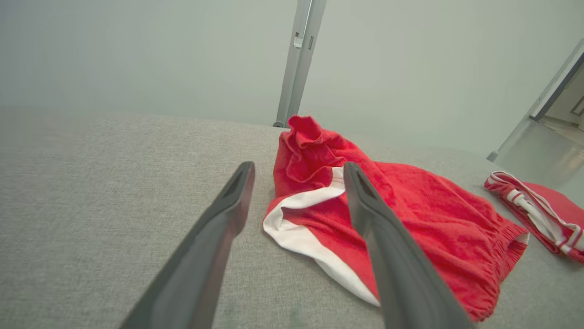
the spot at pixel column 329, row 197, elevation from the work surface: 0.042 metres
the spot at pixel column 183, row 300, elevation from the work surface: 0.118 metres
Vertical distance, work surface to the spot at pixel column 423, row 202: 0.023 metres
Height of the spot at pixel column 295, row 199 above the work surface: 0.040 metres
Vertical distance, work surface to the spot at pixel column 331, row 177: 0.056 metres
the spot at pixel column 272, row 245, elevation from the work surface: 0.000 metres
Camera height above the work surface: 0.183 metres
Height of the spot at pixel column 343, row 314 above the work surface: 0.000 metres
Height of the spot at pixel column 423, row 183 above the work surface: 0.035 metres
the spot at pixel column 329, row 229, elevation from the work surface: 0.018 metres
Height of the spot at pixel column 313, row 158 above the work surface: 0.069 metres
